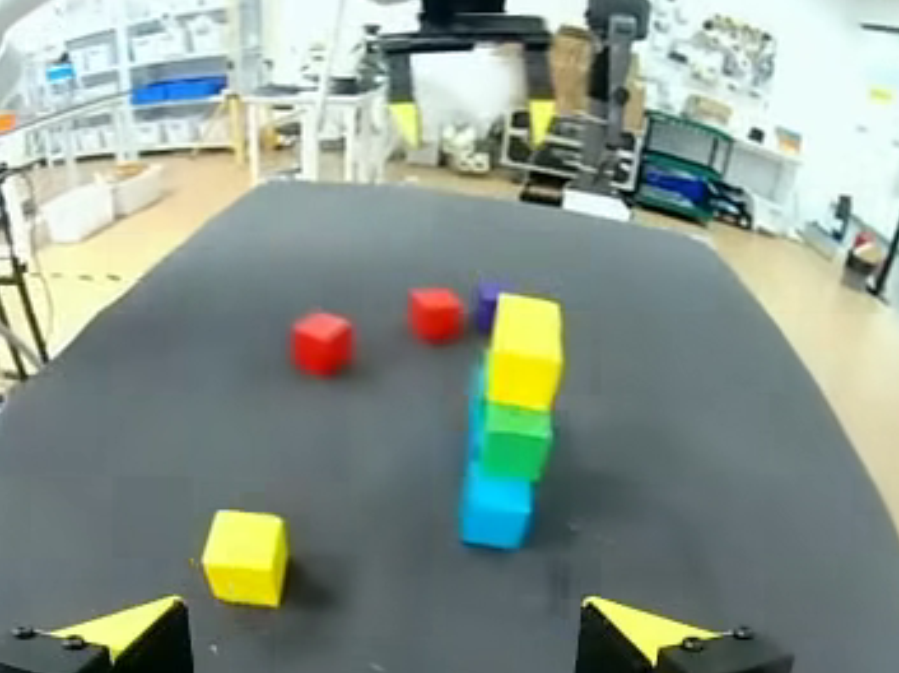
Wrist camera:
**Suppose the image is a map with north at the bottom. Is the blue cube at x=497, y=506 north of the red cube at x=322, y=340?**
Yes

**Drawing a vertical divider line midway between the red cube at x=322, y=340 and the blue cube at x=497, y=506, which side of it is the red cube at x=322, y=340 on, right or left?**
Left

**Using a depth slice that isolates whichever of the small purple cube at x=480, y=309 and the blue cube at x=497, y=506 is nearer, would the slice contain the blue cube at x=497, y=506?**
Yes

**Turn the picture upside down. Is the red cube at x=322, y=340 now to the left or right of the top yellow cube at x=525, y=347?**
Right

